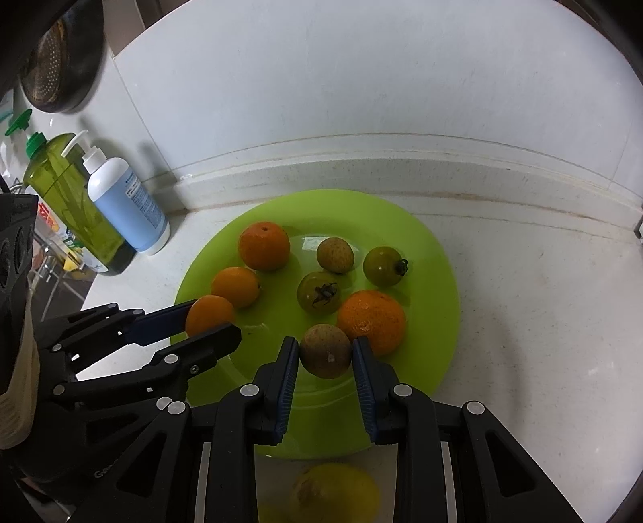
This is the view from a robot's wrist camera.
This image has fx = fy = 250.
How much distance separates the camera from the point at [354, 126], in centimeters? 20 centimeters from the camera.
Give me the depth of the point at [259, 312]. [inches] Its depth is about 7 inches.
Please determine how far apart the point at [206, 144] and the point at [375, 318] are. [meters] 0.25 meters
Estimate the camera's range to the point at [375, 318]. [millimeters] I'd estimate 131 millimeters.
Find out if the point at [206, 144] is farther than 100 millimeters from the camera yes
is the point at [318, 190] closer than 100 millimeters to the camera no
